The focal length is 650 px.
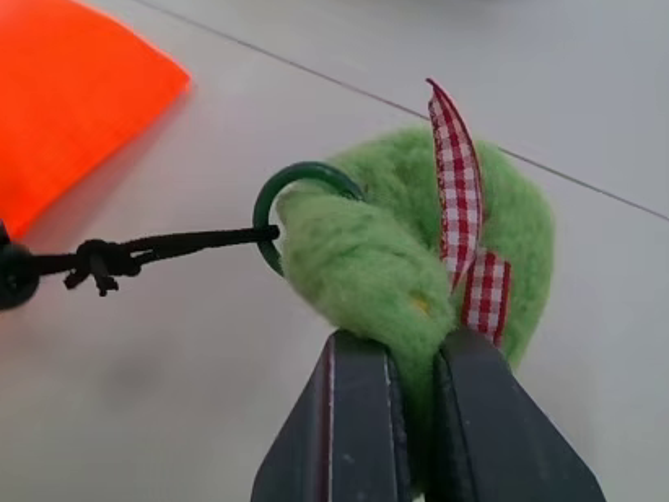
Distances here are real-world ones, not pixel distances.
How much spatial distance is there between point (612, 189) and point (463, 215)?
22.2 cm

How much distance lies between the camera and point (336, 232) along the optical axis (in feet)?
0.297

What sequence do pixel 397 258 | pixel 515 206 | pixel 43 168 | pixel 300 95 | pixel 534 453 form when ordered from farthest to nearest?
pixel 300 95 > pixel 43 168 > pixel 515 206 > pixel 397 258 > pixel 534 453

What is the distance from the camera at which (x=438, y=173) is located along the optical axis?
4.48 inches

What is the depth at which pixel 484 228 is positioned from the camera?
4.41 inches

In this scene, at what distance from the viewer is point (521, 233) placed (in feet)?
0.381

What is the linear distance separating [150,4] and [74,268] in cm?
27.9

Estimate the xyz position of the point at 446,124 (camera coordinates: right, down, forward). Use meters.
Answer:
(0.020, -0.022, 0.116)

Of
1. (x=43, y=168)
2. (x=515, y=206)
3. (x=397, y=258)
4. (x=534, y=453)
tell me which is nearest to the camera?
(x=534, y=453)

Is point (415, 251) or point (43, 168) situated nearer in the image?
point (415, 251)

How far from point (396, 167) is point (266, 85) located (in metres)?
0.228

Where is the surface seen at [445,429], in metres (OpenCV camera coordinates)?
(0.012, 0.019, 0.068)

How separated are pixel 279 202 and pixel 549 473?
0.063 metres

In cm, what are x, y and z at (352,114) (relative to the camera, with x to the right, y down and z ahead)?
(0.9, -6.6, 32.2)

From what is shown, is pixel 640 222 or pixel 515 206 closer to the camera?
pixel 515 206

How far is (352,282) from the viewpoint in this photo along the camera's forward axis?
3.25 inches

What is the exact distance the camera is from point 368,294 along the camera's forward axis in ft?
0.266

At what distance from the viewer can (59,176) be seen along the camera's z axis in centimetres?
23.8

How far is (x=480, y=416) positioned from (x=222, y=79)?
29.4 cm

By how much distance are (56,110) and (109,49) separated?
0.171 feet

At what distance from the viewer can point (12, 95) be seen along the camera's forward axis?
0.245 meters

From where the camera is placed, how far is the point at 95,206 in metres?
0.237
